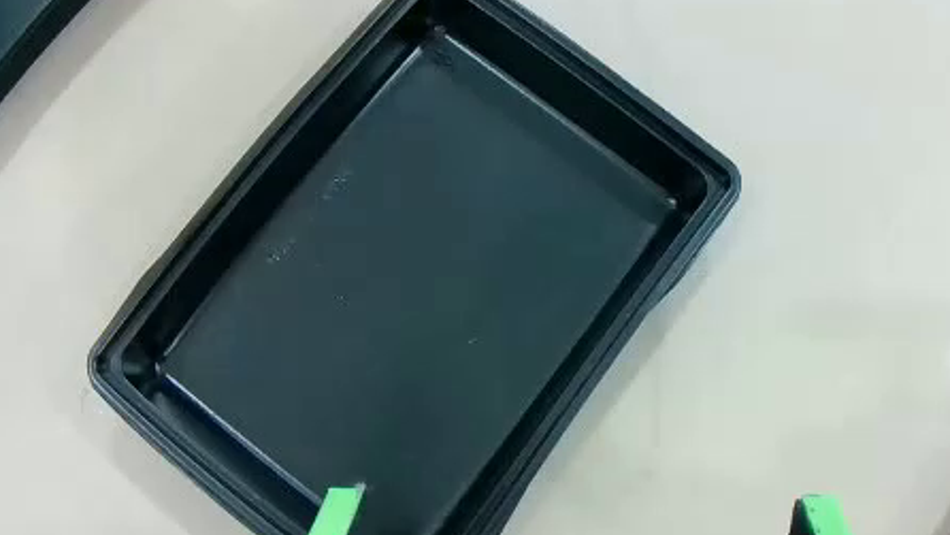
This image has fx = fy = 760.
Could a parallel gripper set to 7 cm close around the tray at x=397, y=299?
no
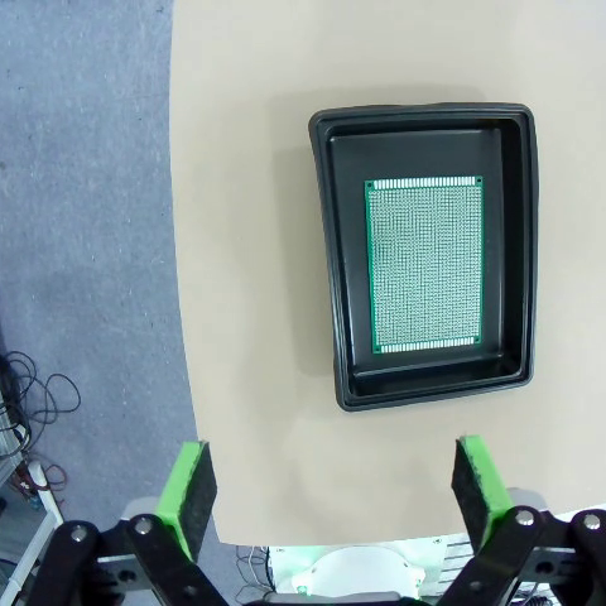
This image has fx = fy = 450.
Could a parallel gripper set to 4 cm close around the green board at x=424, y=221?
no
